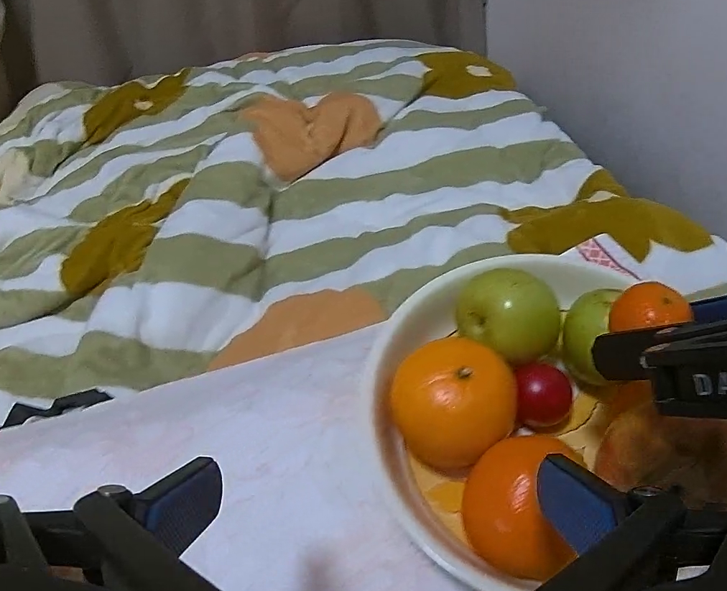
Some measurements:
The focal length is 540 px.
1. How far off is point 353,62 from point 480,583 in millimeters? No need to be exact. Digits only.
1046
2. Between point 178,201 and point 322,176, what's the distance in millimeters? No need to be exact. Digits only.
210
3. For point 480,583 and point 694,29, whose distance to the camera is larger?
point 694,29
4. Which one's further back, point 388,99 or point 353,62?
point 353,62
